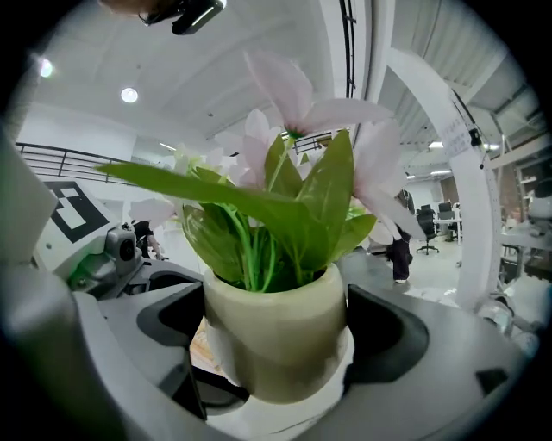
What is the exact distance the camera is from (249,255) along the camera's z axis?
9.8cm

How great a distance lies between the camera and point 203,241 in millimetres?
99

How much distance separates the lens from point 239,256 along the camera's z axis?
3.97 inches

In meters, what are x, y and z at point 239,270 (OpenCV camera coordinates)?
(-0.030, 0.041, 0.100)

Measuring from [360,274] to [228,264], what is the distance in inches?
100.16

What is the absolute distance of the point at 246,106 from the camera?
12.736ft

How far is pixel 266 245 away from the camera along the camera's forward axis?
0.325 ft

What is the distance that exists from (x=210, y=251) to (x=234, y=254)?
0.02 m

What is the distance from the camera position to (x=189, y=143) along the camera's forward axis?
4.82 m

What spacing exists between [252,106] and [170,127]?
11.154ft

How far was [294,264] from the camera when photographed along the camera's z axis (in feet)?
0.33

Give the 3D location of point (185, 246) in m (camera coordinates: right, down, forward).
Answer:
(-1.764, 0.530, 2.212)

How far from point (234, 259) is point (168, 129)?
676.2 cm

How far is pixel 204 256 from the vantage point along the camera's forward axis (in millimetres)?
99
